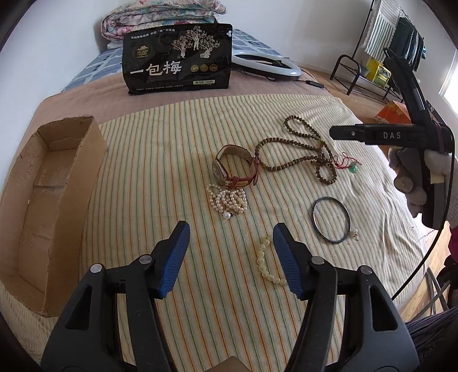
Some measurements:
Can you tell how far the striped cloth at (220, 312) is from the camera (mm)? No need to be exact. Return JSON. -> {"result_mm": 138}
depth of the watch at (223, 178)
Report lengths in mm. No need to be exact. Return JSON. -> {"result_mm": 204}
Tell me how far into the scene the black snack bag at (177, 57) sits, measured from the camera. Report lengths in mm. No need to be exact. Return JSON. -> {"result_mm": 290}
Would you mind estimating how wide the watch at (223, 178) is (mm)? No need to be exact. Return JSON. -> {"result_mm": 57}
